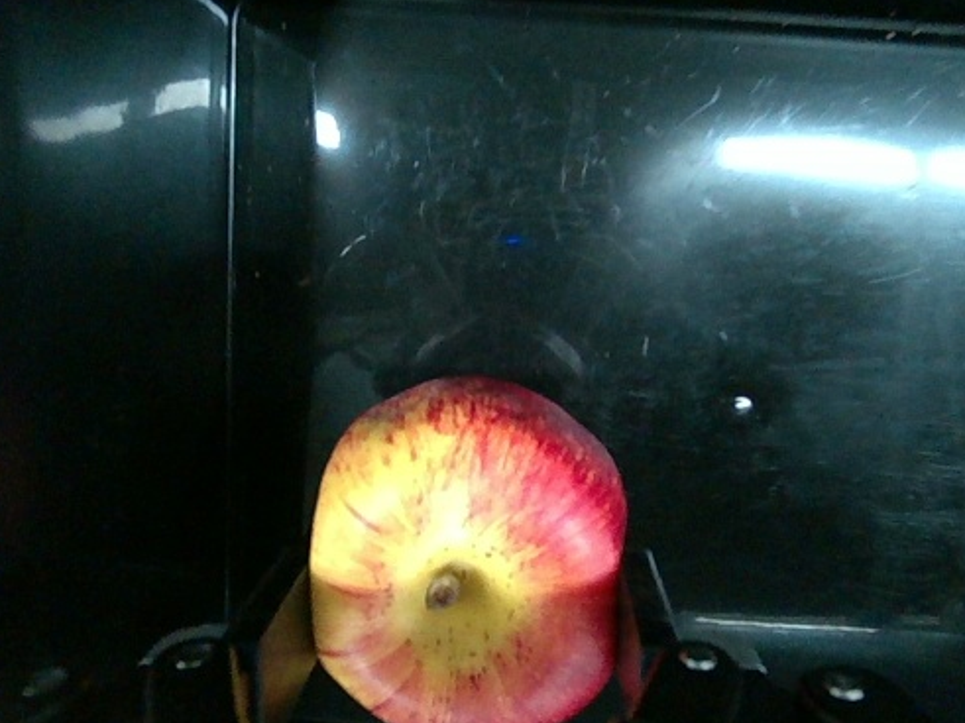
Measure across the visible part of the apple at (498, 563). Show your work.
Physical size ≈ 5.9 cm
Edges: (310, 550), (618, 572)
Apparent size = √((618 − 310)² + (572 − 550)²) = 309 px
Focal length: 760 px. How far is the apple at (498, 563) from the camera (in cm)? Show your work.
Depth = focal length × physical size / apparent size = 760 × 5.9 / 309 = 14.5 cm
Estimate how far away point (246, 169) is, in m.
0.214
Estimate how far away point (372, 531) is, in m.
0.140
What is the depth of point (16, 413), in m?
0.137
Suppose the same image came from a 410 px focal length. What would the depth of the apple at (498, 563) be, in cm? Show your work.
Depth = focal length × physical size / apparent size = 410 × 5.9 / 309 = 7.8 cm
